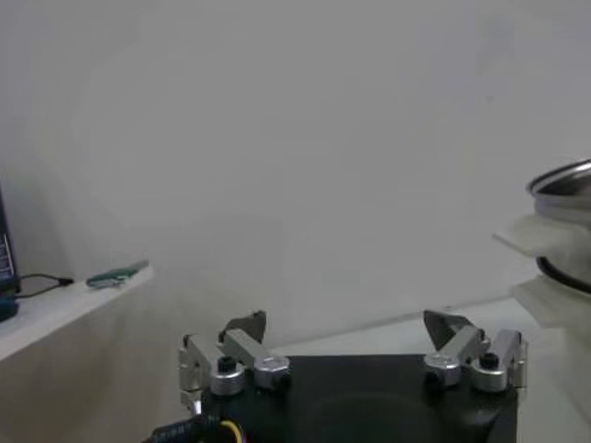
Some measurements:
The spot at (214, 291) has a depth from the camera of seventy-five centimetres.
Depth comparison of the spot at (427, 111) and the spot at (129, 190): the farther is the spot at (129, 190).
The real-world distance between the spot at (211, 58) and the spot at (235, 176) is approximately twenty centimetres.
